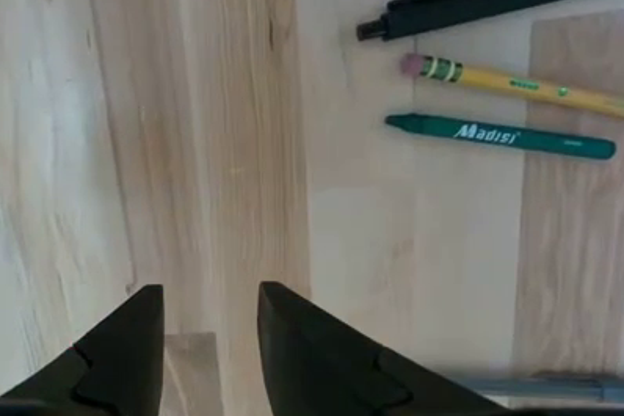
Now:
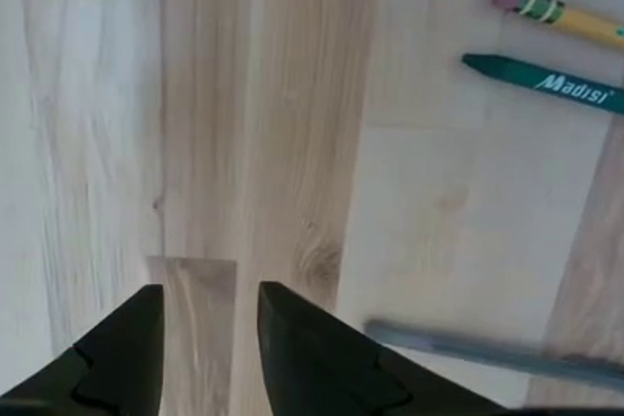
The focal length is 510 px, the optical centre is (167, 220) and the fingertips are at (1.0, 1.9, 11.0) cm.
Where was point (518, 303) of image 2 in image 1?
[479, 330]
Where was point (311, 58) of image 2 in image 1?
[251, 137]
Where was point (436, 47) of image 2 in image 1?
[360, 113]
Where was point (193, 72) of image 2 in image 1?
[145, 162]
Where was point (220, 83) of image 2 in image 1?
[171, 168]
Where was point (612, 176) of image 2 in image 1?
[537, 204]
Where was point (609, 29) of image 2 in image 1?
[503, 81]
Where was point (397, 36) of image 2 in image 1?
[324, 109]
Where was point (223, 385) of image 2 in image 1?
out of view
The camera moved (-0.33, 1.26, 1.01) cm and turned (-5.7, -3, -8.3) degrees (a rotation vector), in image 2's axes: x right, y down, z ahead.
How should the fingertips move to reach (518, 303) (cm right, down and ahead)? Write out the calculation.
In image 1: (479, 330)
Lens distortion: small
With the camera's turn undone = (479, 330) rotated by (5.7, 3, 8.3) degrees = (494, 327)
Disparity in x = 494 - 518 = -24 px
Pixels from centre = 494 - 167 = 327 px
Depth = (focal length * move right - pixels from centre * move ahead) / disparity = (510 * (-0.33) - 327 * 1.01) / (-24) = (-168.3 - 330.27) / (-24) = -498.57 / (-24) = 20.8 cm
Right of the camera ~ 14.5 cm
Down from the camera ~ 3.4 cm
Offset = (right, down, depth) - fingertips = (14.5, 3.4, 20.8) - (1.0, 1.9, 11.0) = (13.5, 1.5, 9.8) cm
Between the fingers? no
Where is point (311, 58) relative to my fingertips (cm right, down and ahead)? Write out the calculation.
In image 1: (251, 137)
Lens distortion: small
With the camera's turn undone = (251, 137) rotated by (5.7, 3, 8.3) degrees = (296, 98)
Disparity in y = 98 - 58 = 40 px
Pixels from centre = 98 - 220 = -122 px
Depth = (focal length * move down - pixels from centre * move ahead) / disparity = (510 * 1.26 - (-122) * 1.01) / 40 = (642.6 - (-123.22)) / 40 = 765.82 / 40 = 19.1 cm
Right of the camera = (x - centre x) * depth / focal length = (311 - 167) * 19.1 / 510 = 5.4 cm
Down from the camera = (y - centre y) * depth / focal length = (58 - 220) * 19.1 / 510 = -6.1 cm
Offset = (right, down, depth) - fingertips = (5.4, -6.1, 19.1) - (1.0, 1.9, 11.0) = (4.4, -8.0, 8.1) cm
Between the fingers? no
